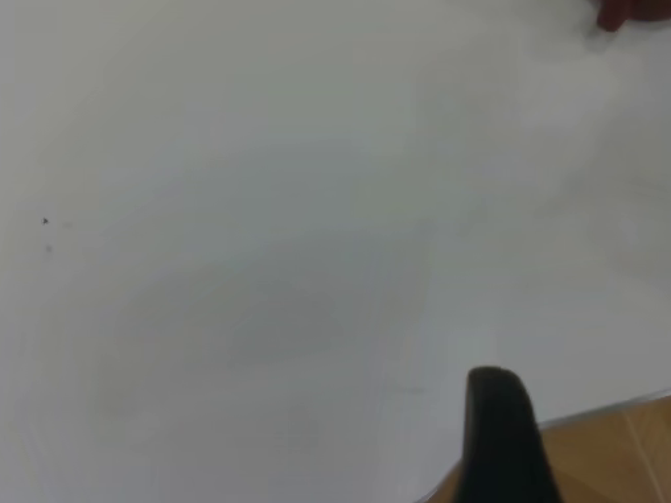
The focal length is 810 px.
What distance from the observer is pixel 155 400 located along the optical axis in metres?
0.489

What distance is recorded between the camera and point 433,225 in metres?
0.530

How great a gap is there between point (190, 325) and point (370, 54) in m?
0.238

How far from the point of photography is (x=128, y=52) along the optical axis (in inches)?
23.68

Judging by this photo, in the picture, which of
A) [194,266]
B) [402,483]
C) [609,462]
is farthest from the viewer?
[609,462]

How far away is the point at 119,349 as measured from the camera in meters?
0.504

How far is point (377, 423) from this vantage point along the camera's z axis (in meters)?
0.477

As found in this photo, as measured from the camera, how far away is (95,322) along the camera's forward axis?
0.512 meters

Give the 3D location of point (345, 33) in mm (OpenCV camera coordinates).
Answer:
(7, -162, 601)

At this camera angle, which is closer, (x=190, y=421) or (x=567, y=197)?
(x=190, y=421)

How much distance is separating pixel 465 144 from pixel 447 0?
0.128 meters

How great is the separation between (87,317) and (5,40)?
0.781 feet

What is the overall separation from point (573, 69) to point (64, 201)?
0.367m

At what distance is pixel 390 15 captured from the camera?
0.606 meters

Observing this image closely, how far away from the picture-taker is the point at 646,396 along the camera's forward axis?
1.562 feet

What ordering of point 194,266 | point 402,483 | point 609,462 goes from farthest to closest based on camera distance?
1. point 609,462
2. point 194,266
3. point 402,483

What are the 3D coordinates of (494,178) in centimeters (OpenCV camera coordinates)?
(10.7, -4.9, 54.2)

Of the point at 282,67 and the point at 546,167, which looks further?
the point at 282,67

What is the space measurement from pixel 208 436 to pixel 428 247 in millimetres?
180

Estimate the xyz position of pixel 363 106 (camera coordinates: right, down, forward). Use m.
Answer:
(0.020, -0.103, 0.572)

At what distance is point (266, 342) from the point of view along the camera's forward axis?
19.72 inches

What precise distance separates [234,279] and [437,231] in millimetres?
135

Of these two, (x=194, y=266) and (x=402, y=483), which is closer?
(x=402, y=483)
